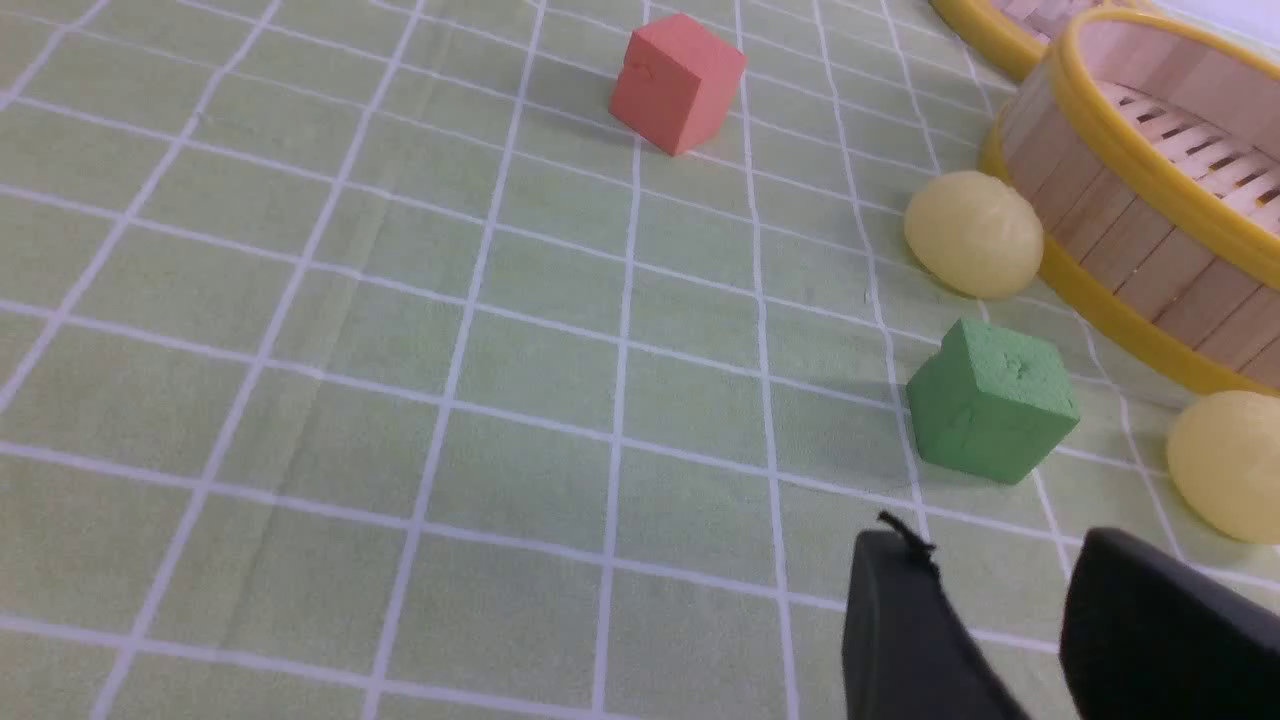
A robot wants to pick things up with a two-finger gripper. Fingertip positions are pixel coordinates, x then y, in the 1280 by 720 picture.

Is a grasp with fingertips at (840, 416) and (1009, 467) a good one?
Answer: No

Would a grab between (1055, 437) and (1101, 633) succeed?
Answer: No

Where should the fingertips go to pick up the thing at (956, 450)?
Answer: [[881, 390], [1065, 459]]

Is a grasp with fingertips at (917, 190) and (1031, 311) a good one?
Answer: Yes

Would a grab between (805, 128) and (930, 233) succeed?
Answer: No

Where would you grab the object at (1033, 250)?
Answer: [[891, 194], [1024, 310]]

